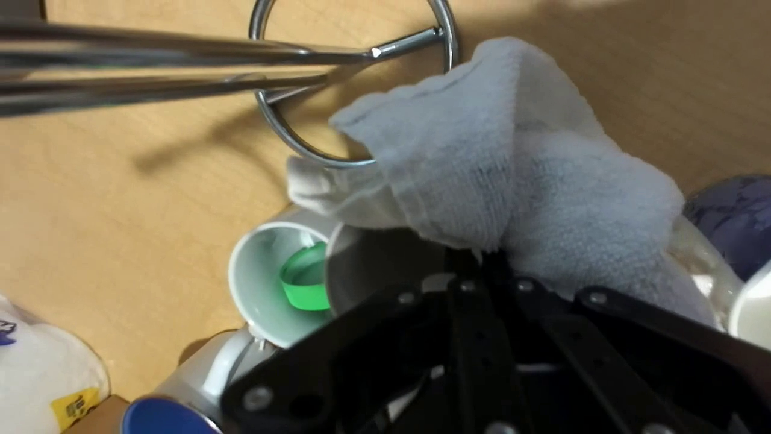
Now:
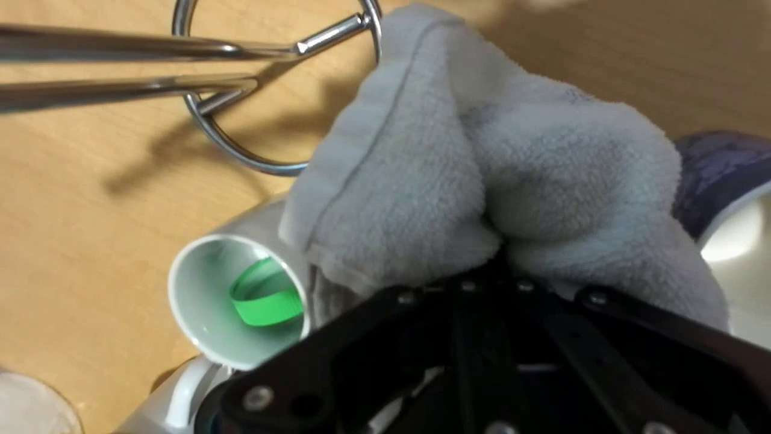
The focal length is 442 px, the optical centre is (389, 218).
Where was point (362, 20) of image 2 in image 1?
[437, 33]
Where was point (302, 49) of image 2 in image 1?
[375, 54]
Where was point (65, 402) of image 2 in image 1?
[96, 357]
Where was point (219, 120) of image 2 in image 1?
[283, 111]
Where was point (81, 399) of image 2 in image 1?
[112, 356]
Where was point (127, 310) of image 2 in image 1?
[168, 279]
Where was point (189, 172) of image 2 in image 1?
[246, 156]
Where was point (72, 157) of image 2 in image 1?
[135, 129]
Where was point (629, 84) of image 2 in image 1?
[687, 123]
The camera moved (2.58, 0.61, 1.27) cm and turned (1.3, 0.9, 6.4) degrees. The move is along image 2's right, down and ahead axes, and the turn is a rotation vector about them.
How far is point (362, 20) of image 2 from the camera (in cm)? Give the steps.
Same point in image 1: (437, 33)
Lens distortion: small
Without the rotation = (437, 33) rotated by (-1.3, -0.9, -6.4) degrees = (409, 41)
Disparity in x = 409 - 362 = 47 px
Pixels from centre = 409 - 389 = 20 px
Depth = (focal length * move right - pixels from centre * move ahead) / disparity = (442 * 2.58 - 20 * 1.27) / 47 = (1140.36 - 25.4) / 47 = 1114.96 / 47 = 23.7 cm
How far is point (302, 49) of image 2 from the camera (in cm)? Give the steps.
Same point in image 1: (375, 54)
Lens distortion: small
Without the rotation = (375, 54) rotated by (-1.3, -0.9, -6.4) degrees = (351, 68)
Disparity in x = 351 - 302 = 49 px
Pixels from centre = 351 - 389 = -38 px
Depth = (focal length * move right - pixels from centre * move ahead) / disparity = (442 * 2.58 - (-38) * 1.27) / 49 = (1140.36 - (-48.26)) / 49 = 1188.62 / 49 = 24.3 cm
